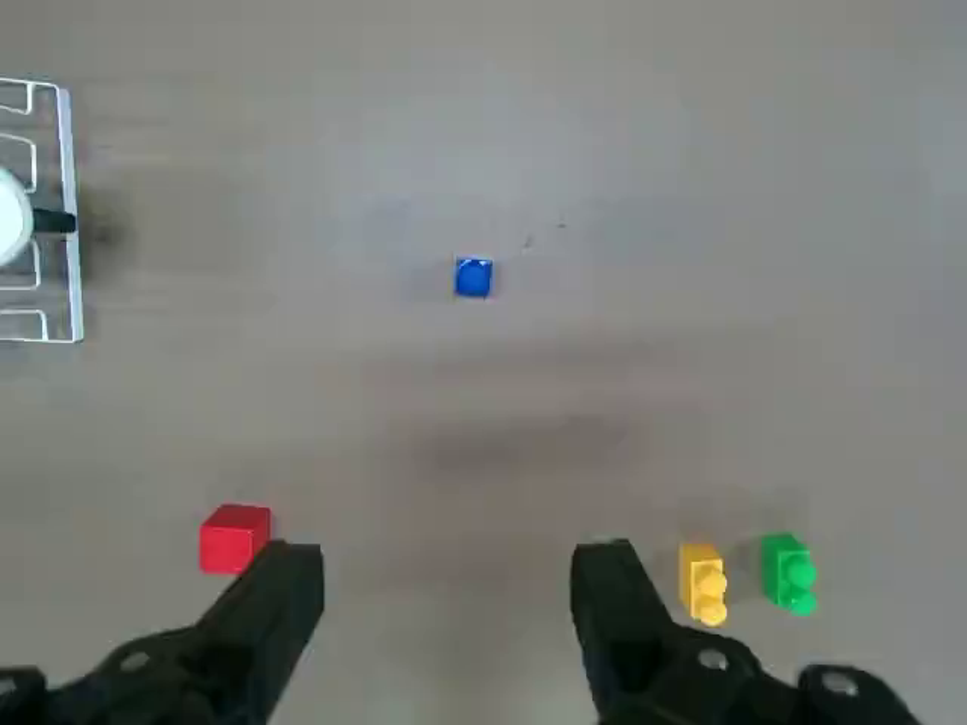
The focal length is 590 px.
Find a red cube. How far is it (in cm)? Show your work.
Location: (236, 532)
Edges: (200, 539), (269, 539)
Apparent span = 269 - 200 = 69 px
Real span ≈ 6.2 cm
Distance from the camera = focal length * real span / apparent span = 590 * 6.2 / 69 = 53.0 cm
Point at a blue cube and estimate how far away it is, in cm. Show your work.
Location: (472, 272)
Edges: (474, 257), (474, 296)
Apparent span = 296 - 257 = 39 px
Real span ≈ 3.4 cm
Distance from the camera = focal length * real span / apparent span = 590 * 3.4 / 39 = 51.4 cm
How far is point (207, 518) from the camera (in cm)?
55.0
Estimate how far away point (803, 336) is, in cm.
56.3
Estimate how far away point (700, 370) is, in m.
0.567
